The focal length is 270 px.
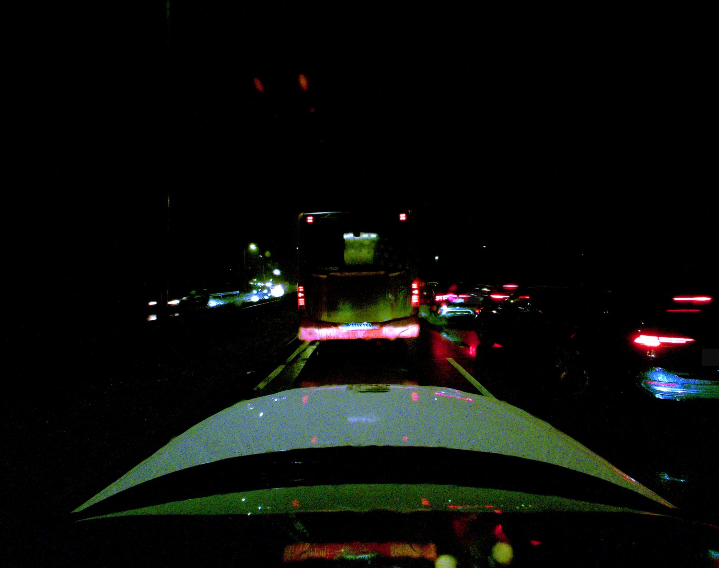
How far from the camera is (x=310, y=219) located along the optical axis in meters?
5.62

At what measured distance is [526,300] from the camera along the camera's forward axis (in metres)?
4.98

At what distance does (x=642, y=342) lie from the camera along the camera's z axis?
2.91m

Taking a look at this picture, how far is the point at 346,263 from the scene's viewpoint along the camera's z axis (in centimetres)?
552

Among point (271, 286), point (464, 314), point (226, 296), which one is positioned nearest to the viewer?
point (464, 314)

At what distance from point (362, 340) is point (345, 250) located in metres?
1.83

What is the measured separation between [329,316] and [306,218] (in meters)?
2.04

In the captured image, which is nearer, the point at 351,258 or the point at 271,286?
the point at 351,258

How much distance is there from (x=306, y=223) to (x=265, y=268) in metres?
69.6

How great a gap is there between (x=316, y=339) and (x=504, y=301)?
4149mm

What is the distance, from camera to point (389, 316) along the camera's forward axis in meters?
5.51

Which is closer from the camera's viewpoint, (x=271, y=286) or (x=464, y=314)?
(x=464, y=314)

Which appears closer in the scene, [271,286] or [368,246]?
[368,246]

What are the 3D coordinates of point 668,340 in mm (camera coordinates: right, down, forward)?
(3163, 592, 2796)

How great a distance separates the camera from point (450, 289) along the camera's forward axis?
10096 mm

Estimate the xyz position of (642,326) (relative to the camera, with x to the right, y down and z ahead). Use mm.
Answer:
(2977, 465, 2884)

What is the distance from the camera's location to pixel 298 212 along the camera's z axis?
5.55 m

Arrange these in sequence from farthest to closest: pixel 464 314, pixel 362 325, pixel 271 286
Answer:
pixel 271 286, pixel 464 314, pixel 362 325

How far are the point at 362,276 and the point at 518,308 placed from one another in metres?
3.07

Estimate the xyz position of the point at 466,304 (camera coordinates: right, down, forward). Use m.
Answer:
(3.78, 0.82, 9.99)

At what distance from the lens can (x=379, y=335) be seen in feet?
18.0

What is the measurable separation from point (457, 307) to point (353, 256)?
594 cm

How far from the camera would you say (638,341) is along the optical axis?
2.92 meters
